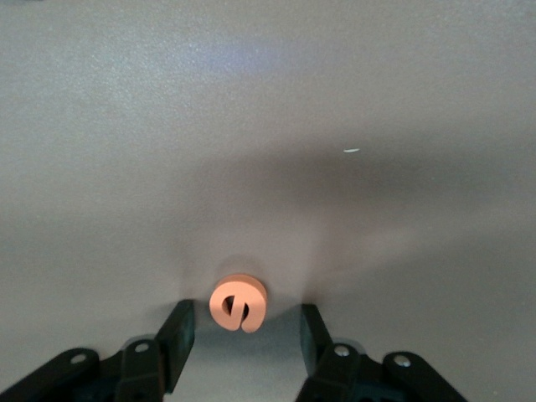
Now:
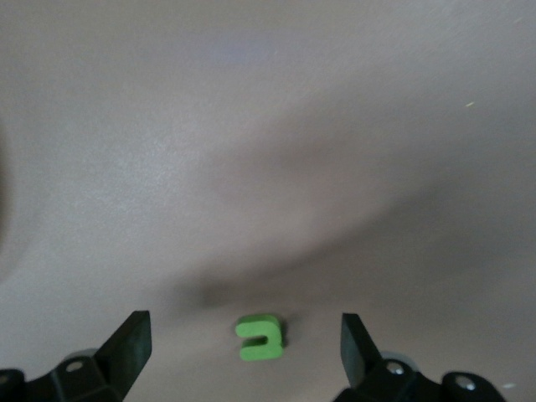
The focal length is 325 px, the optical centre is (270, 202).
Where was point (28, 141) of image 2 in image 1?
out of view
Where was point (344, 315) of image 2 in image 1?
on the gripper
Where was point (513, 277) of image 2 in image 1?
out of view
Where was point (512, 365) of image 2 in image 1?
[359, 117]
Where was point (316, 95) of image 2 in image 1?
out of view
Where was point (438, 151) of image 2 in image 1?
out of view
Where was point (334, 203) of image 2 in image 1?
out of view
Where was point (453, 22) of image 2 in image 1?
out of view
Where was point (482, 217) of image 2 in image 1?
out of view
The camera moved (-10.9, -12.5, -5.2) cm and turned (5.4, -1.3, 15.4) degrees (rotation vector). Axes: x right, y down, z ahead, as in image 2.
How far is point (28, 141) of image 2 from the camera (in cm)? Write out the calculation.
In image 1: out of view, so can't triangulate
Depth by eye ≈ 17.3 cm
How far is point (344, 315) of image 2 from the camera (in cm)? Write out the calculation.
In image 1: it moves with the camera, so can't triangulate
Depth by eye ≈ 14.1 cm
